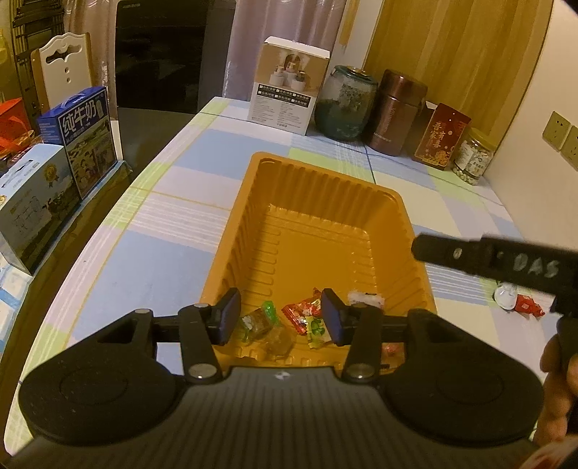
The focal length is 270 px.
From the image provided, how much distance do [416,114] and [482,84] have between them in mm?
274

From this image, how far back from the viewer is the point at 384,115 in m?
0.552

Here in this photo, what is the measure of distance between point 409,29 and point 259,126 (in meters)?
0.450

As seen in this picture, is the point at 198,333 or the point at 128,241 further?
the point at 128,241

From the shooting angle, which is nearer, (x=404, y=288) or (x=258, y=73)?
(x=404, y=288)

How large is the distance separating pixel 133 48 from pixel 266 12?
872 millimetres

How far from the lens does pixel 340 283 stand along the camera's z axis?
0.309m

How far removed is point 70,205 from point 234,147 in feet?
1.732

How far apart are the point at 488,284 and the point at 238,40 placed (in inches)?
60.43

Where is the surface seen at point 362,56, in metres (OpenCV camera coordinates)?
(0.208, -0.444, 0.571)

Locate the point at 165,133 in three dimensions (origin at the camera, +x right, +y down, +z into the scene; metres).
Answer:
(-0.385, -0.314, 0.798)

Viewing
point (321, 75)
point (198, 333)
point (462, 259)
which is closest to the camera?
point (198, 333)

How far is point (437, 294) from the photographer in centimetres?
32.4

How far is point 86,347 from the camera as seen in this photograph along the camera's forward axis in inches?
2.28

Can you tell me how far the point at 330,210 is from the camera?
378mm

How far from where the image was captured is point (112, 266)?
0.833 feet

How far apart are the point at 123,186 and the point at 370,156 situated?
0.840 m

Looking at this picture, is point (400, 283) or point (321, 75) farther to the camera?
point (321, 75)

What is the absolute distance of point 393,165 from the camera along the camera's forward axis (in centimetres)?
57.3

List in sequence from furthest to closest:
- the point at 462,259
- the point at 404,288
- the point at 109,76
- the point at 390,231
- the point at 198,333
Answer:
the point at 109,76 > the point at 390,231 > the point at 404,288 > the point at 462,259 > the point at 198,333

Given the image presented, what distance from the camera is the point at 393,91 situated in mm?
514

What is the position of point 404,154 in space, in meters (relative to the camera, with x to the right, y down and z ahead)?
(0.320, -0.191, 0.630)

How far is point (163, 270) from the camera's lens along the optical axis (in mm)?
270
